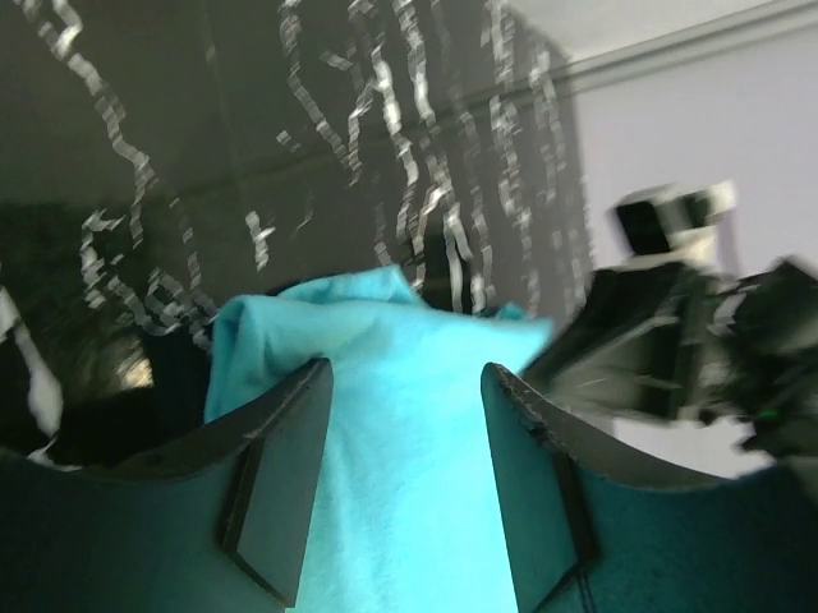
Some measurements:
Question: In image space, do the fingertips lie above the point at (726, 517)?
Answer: Yes

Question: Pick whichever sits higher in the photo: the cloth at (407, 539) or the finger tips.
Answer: The finger tips

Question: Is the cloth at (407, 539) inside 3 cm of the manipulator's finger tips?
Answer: No

